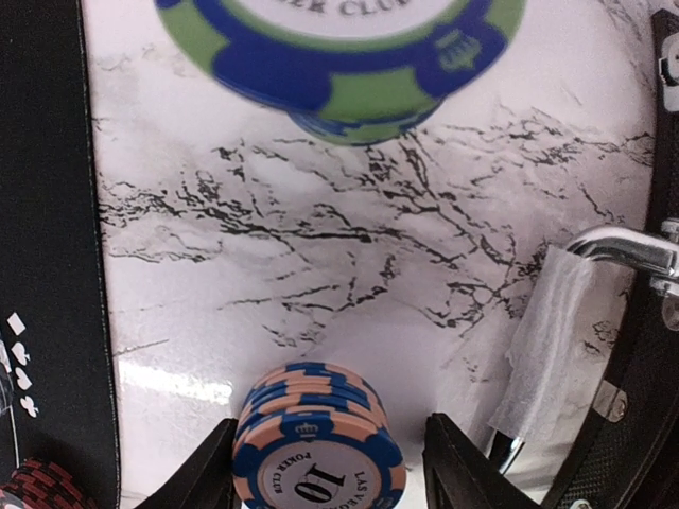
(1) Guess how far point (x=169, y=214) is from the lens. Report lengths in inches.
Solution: 3.4
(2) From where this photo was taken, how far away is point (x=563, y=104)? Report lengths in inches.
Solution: 3.2
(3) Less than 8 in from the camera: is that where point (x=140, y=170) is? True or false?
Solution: true
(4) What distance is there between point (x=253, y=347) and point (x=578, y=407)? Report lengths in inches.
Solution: 4.2
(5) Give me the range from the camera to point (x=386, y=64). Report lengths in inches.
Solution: 1.1
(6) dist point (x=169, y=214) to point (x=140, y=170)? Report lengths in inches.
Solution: 0.6
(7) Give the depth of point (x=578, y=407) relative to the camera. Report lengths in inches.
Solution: 3.7
